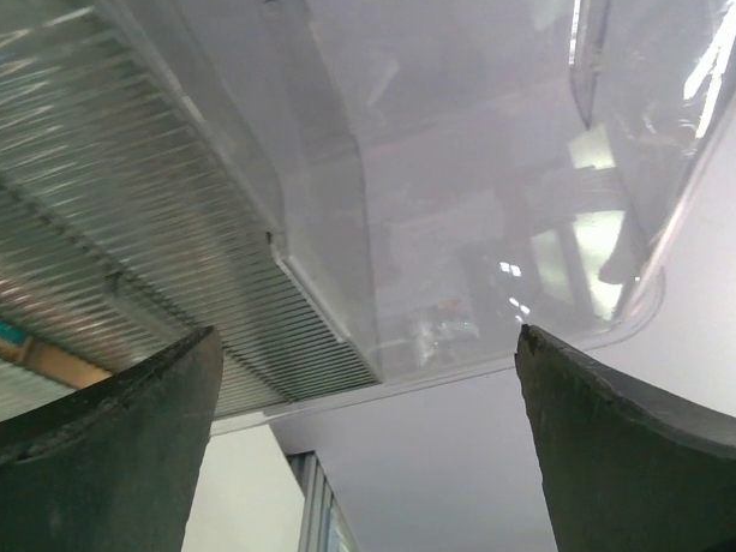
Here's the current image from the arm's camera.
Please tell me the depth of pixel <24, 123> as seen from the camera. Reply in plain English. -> It's 11 cm away.
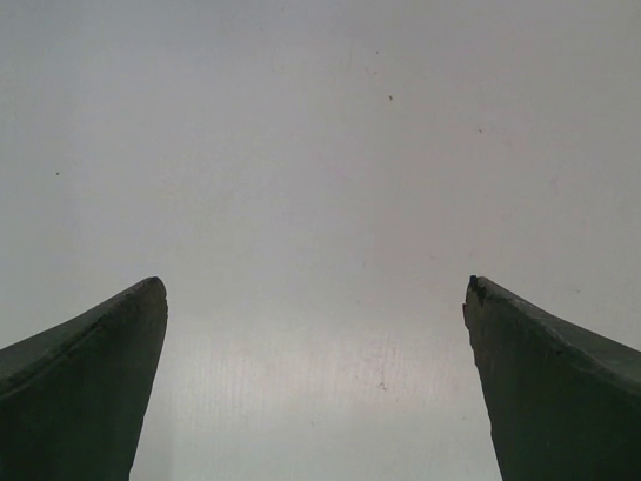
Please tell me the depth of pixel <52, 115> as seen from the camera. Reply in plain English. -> It's 27 cm away.
